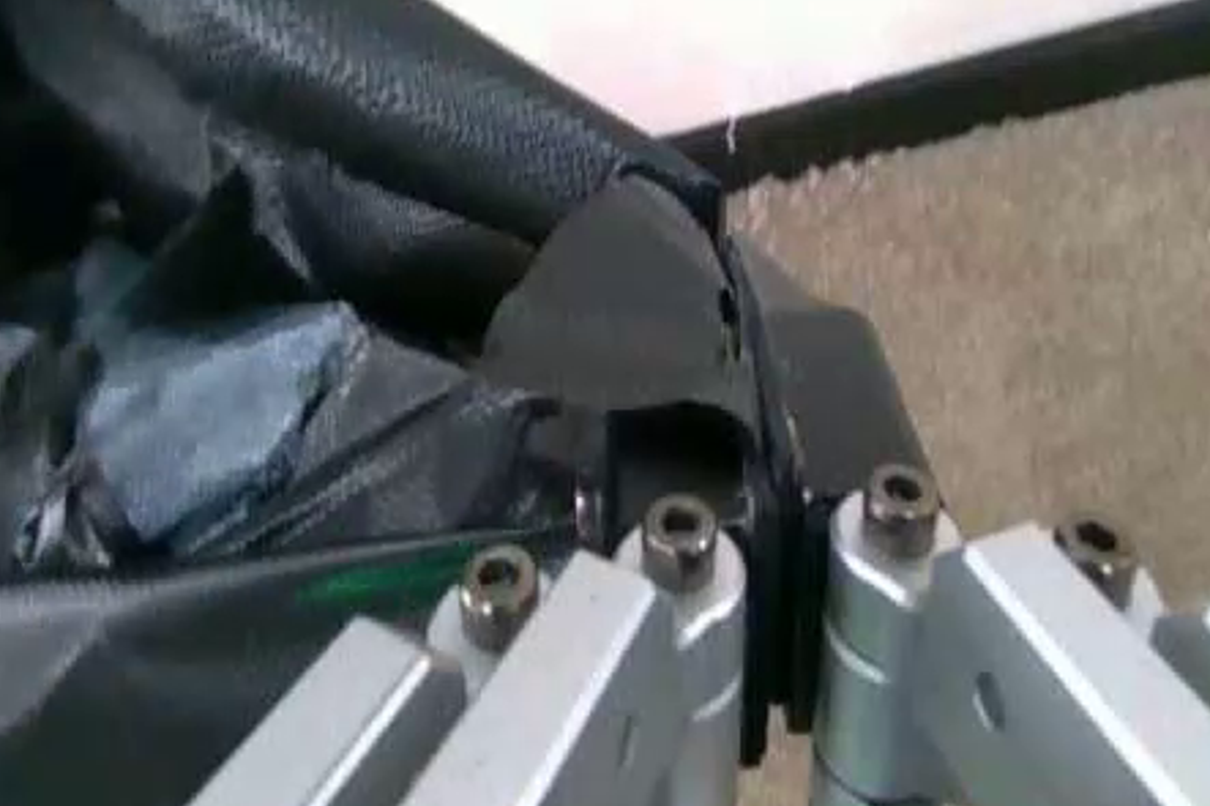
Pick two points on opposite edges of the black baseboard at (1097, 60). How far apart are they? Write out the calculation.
Actual size: about 4.4 cm
Endpoints: (1089, 28), (1107, 96)
Size in pixels = sqrt((1107 - 1089)^2 + (96 - 28)^2) = 70 px
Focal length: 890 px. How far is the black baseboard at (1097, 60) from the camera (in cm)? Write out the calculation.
Depth = focal length * actual size / size in pixels = 890 * 4.4 / 70 = 55.9 cm
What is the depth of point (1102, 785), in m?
0.06
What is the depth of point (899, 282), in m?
0.58
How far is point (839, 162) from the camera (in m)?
0.62
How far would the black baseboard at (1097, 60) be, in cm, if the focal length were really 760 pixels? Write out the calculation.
Depth = focal length * actual size / size in pixels = 760 * 4.4 / 70 = 47.8 cm
